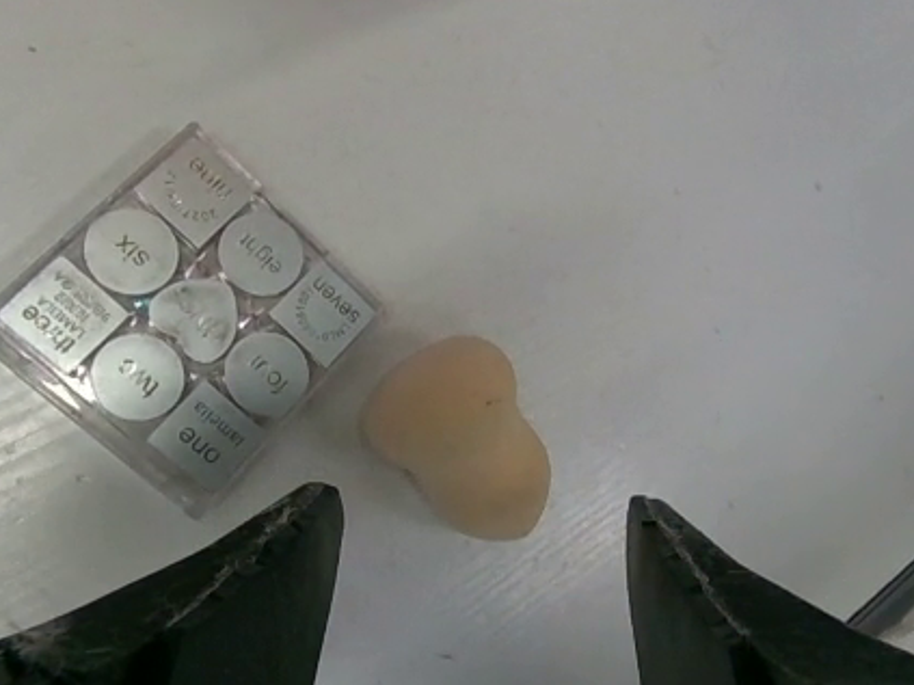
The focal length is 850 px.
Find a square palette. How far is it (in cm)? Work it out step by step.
Pixel: (178, 312)
Edge pixels: (80, 425), (284, 217)
Apparent size = sqrt((284 - 80)**2 + (425 - 217)**2) = 291 px
True size ~ 6.8 cm
Depth = focal length * true size / apparent size = 850 * 6.8 / 291 = 19.9 cm
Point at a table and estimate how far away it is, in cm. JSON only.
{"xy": [794, 323], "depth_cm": 28.7}
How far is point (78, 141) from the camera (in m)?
0.198
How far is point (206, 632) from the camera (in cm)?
8.9
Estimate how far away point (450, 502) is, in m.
0.210
